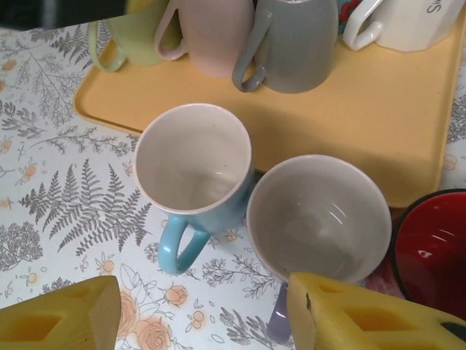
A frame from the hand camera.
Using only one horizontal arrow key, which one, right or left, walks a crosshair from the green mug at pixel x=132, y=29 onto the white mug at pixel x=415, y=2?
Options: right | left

right

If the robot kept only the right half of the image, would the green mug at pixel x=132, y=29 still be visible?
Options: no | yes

no

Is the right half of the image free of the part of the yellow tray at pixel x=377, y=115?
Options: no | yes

no

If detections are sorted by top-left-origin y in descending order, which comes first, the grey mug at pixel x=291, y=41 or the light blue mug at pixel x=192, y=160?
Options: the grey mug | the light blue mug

the light blue mug

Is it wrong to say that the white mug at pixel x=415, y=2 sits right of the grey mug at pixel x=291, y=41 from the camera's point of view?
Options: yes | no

no

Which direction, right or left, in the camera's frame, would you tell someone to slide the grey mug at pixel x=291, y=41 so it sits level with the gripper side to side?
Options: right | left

left

